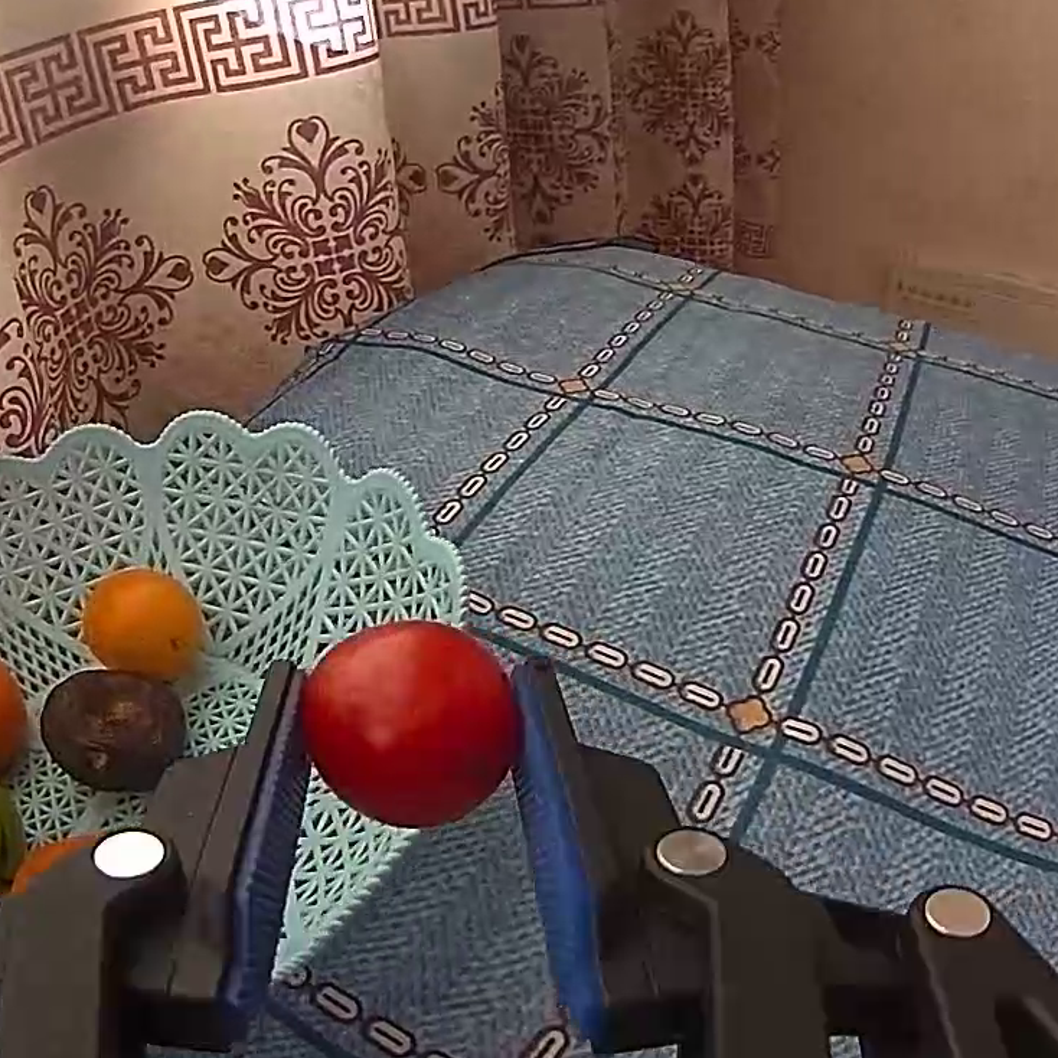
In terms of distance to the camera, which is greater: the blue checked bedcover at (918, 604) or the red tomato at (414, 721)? The blue checked bedcover.
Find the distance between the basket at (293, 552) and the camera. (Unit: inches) About 11.1 inches.
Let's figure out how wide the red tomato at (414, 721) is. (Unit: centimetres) About 2.8 centimetres.
